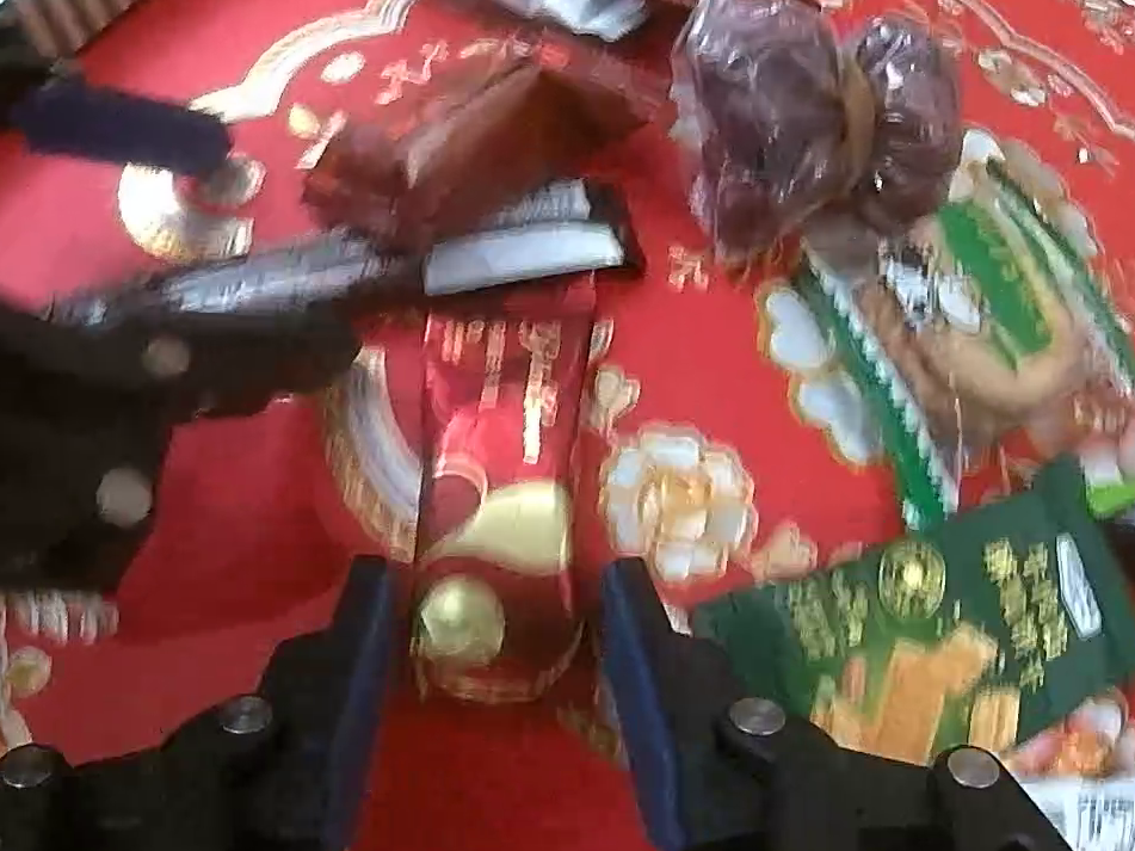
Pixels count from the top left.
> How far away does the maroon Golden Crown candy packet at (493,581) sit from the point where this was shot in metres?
About 0.118 m
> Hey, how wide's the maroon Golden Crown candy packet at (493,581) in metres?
About 0.026 m
